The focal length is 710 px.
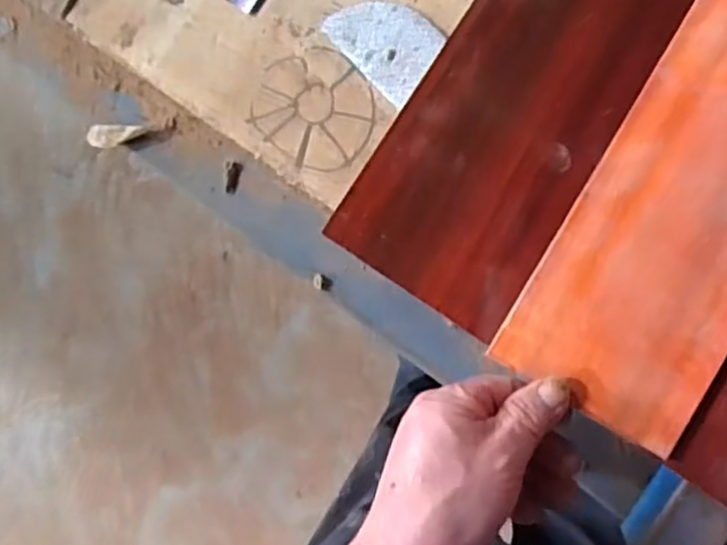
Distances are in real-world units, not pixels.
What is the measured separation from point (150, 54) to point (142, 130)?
0.049 m

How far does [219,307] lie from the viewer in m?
1.354

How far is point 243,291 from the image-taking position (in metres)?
1.338

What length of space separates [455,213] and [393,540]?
0.170m

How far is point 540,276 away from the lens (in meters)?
0.378

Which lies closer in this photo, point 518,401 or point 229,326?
point 518,401

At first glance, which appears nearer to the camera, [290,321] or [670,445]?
[670,445]

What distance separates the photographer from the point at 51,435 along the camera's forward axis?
1474 mm

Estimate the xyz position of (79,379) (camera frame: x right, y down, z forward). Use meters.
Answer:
(-0.500, 0.187, 1.440)

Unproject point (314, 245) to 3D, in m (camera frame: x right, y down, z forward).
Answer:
(-0.028, -0.018, 0.464)

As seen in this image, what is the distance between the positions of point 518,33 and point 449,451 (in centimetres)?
22.5

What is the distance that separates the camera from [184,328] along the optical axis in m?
1.377

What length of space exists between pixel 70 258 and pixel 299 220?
1.082 metres

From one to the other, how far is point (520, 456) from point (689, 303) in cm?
12.1

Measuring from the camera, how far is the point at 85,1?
47.2 cm

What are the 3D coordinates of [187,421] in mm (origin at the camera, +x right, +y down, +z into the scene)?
(-301, 261, 1385)

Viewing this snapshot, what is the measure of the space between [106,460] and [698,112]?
1.304 meters

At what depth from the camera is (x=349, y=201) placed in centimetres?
40.8

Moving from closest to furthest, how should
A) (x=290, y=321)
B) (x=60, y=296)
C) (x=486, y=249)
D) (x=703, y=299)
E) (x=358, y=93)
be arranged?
(x=703, y=299) < (x=486, y=249) < (x=358, y=93) < (x=290, y=321) < (x=60, y=296)

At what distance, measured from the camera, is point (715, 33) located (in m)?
0.343

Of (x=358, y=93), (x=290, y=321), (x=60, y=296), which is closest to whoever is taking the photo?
(x=358, y=93)

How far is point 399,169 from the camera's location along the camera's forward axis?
0.397 meters
